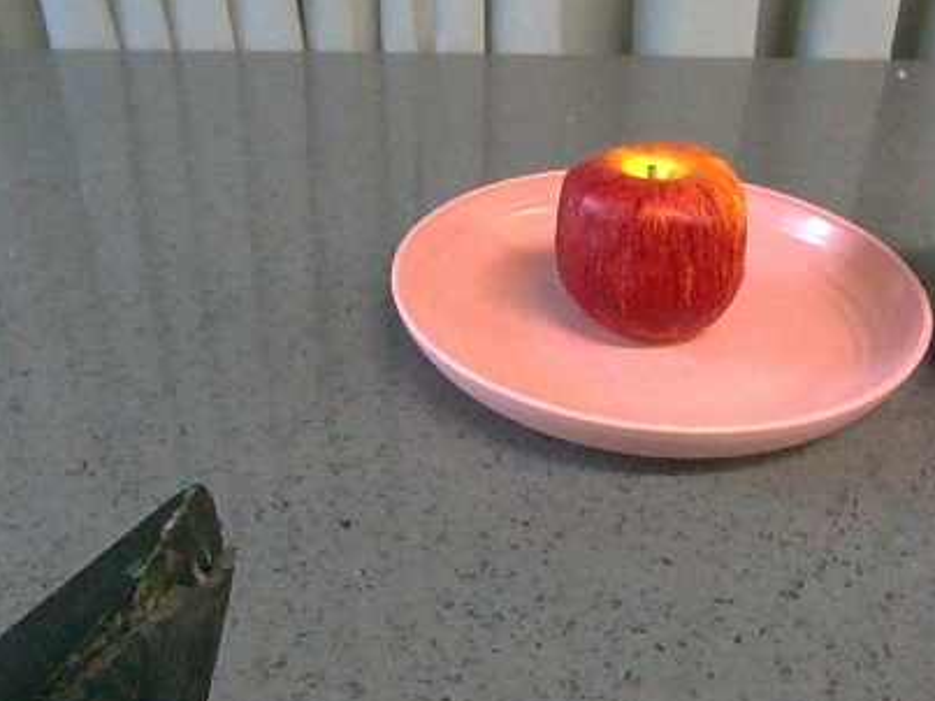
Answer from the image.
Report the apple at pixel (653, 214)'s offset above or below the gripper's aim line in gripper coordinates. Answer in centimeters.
It's 5.9cm down in the gripper's frame.
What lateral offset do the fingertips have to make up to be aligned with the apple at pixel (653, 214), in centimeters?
That's 3.9cm right.
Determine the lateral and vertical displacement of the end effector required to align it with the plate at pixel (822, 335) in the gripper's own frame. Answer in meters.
Go 0.109m right and 0.115m down.
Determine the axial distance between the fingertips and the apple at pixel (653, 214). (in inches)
That'd be 8.0in.
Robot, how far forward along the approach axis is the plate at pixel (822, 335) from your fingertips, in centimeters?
That'd be 21.8cm.
